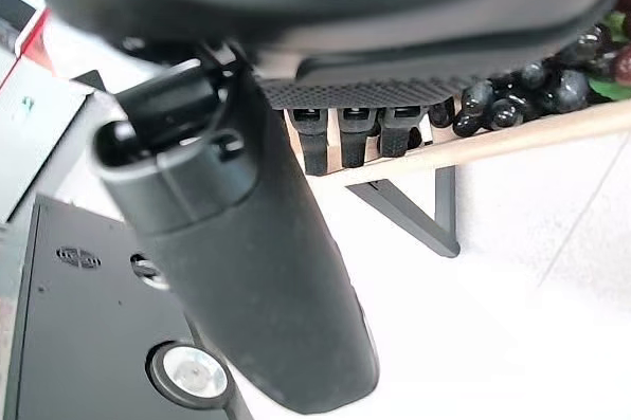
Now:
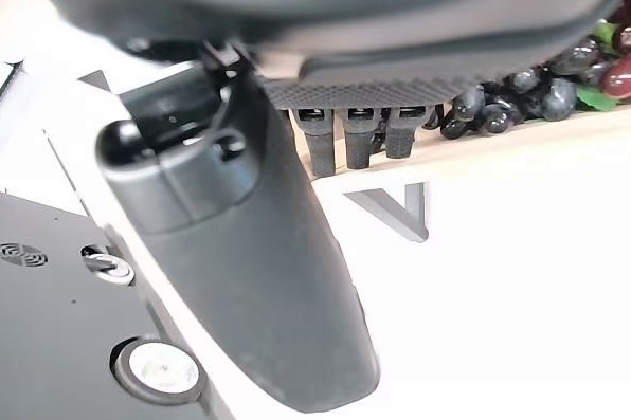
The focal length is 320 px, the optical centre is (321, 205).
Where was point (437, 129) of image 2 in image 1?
[449, 127]
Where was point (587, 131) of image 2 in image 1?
[591, 115]
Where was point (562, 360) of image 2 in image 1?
[607, 385]
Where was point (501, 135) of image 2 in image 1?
[515, 130]
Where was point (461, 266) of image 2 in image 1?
[493, 280]
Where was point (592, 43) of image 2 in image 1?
[598, 31]
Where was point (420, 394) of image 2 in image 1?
[448, 416]
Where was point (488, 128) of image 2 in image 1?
[497, 122]
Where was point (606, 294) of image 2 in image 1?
out of view
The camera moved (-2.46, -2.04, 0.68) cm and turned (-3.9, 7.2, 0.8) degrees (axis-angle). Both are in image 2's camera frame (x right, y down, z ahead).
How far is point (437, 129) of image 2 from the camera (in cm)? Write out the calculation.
Match in image 1: (449, 127)
Lens distortion: small
Without the rotation = (449, 127) rotated by (3.9, -7.2, -0.8) degrees = (405, 106)
Parallax in x = 405 − 437 = -32 px
Pixels from centre = 405 − 321 = 84 px
Depth = (focal length × move right − pixels from centre × move ahead) / parallax = (320 × (-2.46) − 84 × 0.68) / (-32) = (-787.2 − 57.12) / (-32) = -844.32 / (-32) = 26.4 cm
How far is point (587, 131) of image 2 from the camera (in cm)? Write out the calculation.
Match in image 1: (591, 115)
Lens distortion: small
Without the rotation = (591, 115) rotated by (3.9, -7.2, -0.8) degrees = (532, 97)
Parallax in x = 532 − 587 = -55 px
Pixels from centre = 532 − 321 = 211 px
Depth = (focal length × move right − pixels from centre × move ahead) / parallax = (320 × (-2.46) − 211 × 0.68) / (-55) = (-787.2 − 143.48) / (-55) = -930.68 / (-55) = 16.9 cm
